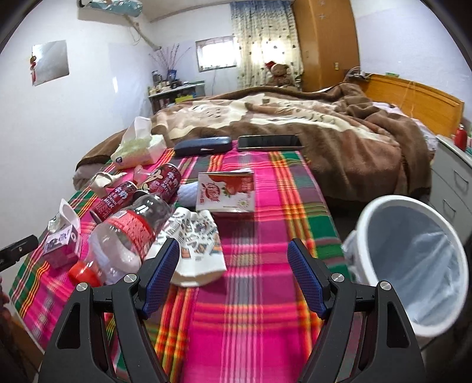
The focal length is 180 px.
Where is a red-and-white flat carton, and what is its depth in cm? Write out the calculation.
Location: (226, 193)
Opposite edges: (197, 190), (254, 190)
Span in pixels = 254 - 197 = 57 px
True span ≈ 6.8 cm
Distance from the camera = focal length * true span / span in pixels = 180 * 6.8 / 57 = 21.5 cm
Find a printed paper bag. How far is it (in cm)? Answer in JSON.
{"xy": [198, 247], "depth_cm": 18.5}
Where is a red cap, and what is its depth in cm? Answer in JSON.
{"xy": [85, 274], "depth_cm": 9.4}
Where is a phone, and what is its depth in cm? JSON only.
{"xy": [268, 142], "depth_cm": 41.1}
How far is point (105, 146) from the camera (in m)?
0.63
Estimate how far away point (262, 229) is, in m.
0.21
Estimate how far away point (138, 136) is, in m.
0.41
